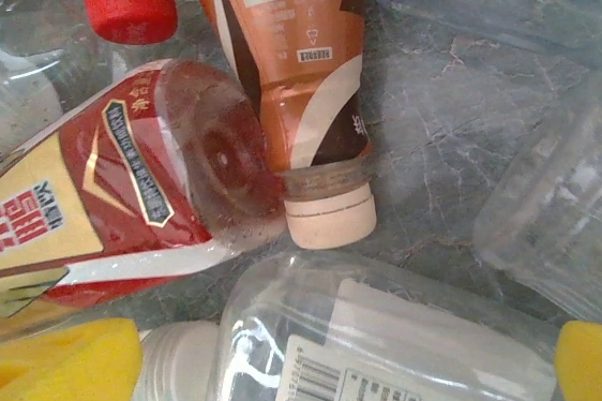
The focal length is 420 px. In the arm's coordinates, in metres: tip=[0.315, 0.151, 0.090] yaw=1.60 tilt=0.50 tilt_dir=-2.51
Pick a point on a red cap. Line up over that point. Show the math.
Red cap: pixel (131, 3)
Spot straight below the gripper: (378, 298)
Offset right in the picture ≈ -0.088 m
Offset up in the picture ≈ 0.095 m
Picture right, in the arm's axes = (cos(yaw), sin(yaw)) = (cos(1.60), sin(1.60)) = (-0.029, 1.000)
Picture up, in the arm's axes = (-sin(yaw), cos(yaw)) = (-1.000, -0.029)
Move = offset right × picture right + offset up × picture up = -0.088 × (-0.029, 1.000) + 0.095 × (-1.000, -0.029) = (-0.092, -0.091) m
New position = tip + move = (0.315, 0.151) + (-0.092, -0.091) = (0.223, 0.060) m
Distance to move = √((-0.092)² + (-0.091)²) = 0.129 m
Lined up to begin with (within 0.02 m)? 0.129 ≥ 0.02, so no
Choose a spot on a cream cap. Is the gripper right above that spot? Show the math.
Cream cap: pixel (332, 218)
Spot straight below the gripper: (378, 298)
Offset right in the picture ≈ -0.019 m
Offset up in the picture ≈ 0.021 m
Picture right, in the arm's axes = (cos(yaw), sin(yaw)) = (cos(1.60), sin(1.60)) = (-0.029, 1.000)
Picture up, in the arm's axes = (-sin(yaw), cos(yaw)) = (-1.000, -0.029)
Move = offset right × picture right + offset up × picture up = -0.019 × (-0.029, 1.000) + 0.021 × (-1.000, -0.029) = (-0.020, -0.020) m
New position = tip + move = (0.315, 0.151) + (-0.020, -0.020) = (0.295, 0.131) m
Distance to move = √((-0.020)² + (-0.020)²) = 0.028 m
Lined up (within 0.02 m)? 0.028 ≥ 0.02, so no
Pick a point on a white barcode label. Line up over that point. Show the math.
White barcode label: pixel (407, 384)
Spot straight below the gripper: (378, 298)
Offset right in the picture ≈ 0.009 m
Offset up in the picture ≈ -0.020 m
Picture right, in the arm's axes = (cos(yaw), sin(yaw)) = (cos(1.60), sin(1.60)) = (-0.029, 1.000)
Picture up, in the arm's axes = (-sin(yaw), cos(yaw)) = (-1.000, -0.029)
Move = offset right × picture right + offset up × picture up = 0.009 × (-0.029, 1.000) + (-0.020) × (-1.000, -0.029) = (0.020, 0.010) m
New position = tip + move = (0.315, 0.151) + (0.020, 0.010) = (0.335, 0.161) m
Distance to move = √(0.020² + 0.010²) = 0.022 m
Lined up to begin with (within 0.02 m)? 0.022 ≥ 0.02, so no
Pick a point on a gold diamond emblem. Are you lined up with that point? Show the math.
Gold diamond emblem: pixel (90, 181)
Spot straight below the gripper: (378, 298)
Offset right in the picture ≈ -0.082 m
Offset up in the picture ≈ 0.033 m
Picture right, in the arm's axes = (cos(yaw), sin(yaw)) = (cos(1.60), sin(1.60)) = (-0.029, 1.000)
Picture up, in the arm's axes = (-sin(yaw), cos(yaw)) = (-1.000, -0.029)
Move = offset right × picture right + offset up × picture up = -0.082 × (-0.029, 1.000) + 0.033 × (-1.000, -0.029) = (-0.031, -0.083) m
New position = tip + move = (0.315, 0.151) + (-0.031, -0.083) = (0.284, 0.068) m
Distance to move = √((-0.031)² + (-0.083)²) = 0.089 m
Lined up (within 0.02 m)? 0.089 ≥ 0.02, so no
